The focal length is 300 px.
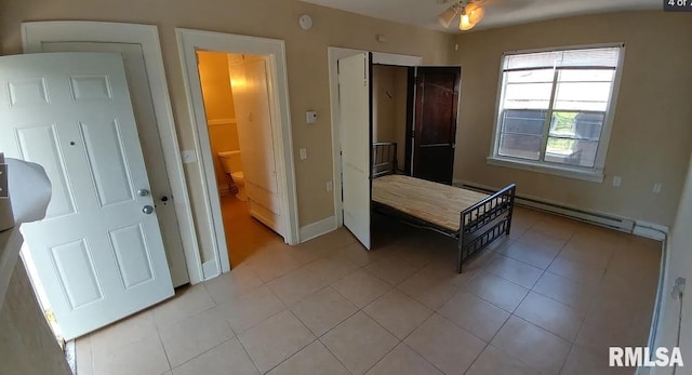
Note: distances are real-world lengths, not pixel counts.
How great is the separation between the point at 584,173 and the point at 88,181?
17.1ft

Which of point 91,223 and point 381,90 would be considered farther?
point 381,90

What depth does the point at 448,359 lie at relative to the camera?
1926 mm

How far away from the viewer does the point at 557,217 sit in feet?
13.2

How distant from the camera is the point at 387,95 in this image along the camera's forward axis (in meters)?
5.09

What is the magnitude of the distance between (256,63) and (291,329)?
2.57 meters

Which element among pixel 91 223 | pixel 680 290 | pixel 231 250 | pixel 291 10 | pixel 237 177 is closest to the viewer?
pixel 680 290

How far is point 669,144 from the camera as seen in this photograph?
10.6 ft

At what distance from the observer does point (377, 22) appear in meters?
3.57

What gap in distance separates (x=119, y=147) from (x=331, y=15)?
234 centimetres

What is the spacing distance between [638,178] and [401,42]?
3291 mm

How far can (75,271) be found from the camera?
6.88 feet

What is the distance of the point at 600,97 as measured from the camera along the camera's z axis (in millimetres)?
3664

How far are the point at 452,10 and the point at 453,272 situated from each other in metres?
2.45

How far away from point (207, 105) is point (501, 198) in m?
4.64

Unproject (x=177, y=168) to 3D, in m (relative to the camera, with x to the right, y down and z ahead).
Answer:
(-1.39, -0.16, 2.46)

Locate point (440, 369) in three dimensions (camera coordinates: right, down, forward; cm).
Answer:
(59, 114, 186)

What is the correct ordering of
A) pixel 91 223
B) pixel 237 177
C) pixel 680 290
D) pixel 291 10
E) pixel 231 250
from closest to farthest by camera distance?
pixel 680 290 → pixel 91 223 → pixel 291 10 → pixel 231 250 → pixel 237 177

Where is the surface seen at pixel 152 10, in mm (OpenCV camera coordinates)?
(-1402, -1288, 2154)

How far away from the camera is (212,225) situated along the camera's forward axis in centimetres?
276

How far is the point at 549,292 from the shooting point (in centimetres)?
255

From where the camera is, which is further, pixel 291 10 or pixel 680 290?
pixel 291 10

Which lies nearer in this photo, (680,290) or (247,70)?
(680,290)
